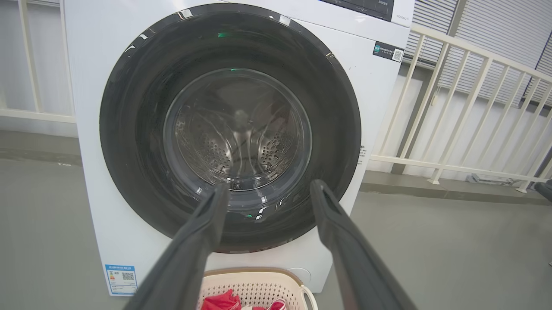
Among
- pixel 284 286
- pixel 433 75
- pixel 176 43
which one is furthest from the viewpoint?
pixel 433 75

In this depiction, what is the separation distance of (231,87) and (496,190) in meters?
2.552

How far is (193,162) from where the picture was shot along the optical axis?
470 mm

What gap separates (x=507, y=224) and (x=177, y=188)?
6.960 feet

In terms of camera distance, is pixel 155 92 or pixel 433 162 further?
pixel 433 162

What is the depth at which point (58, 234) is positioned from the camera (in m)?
0.710

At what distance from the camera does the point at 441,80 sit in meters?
1.509

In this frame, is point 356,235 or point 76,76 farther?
point 76,76

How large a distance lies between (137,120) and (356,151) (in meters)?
0.421

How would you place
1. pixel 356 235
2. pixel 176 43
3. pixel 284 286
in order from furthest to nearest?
1. pixel 284 286
2. pixel 176 43
3. pixel 356 235

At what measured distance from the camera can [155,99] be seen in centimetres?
36.6

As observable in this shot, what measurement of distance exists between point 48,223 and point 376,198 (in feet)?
5.648

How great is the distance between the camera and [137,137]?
1.241 feet

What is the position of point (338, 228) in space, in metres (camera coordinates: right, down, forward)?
(0.022, 0.022, 0.075)

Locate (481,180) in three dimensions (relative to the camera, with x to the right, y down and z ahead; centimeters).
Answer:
(191.9, 11.8, 190.6)

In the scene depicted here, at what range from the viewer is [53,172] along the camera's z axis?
1053 mm

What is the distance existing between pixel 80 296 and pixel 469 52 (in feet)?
7.740

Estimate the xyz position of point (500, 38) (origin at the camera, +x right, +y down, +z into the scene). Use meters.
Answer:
(1.646, -0.965, 1.439)

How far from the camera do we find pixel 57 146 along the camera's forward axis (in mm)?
1148

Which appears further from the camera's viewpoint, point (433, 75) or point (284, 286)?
point (433, 75)

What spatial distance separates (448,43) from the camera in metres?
1.292

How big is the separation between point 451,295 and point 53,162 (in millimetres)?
2043

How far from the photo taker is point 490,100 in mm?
1565
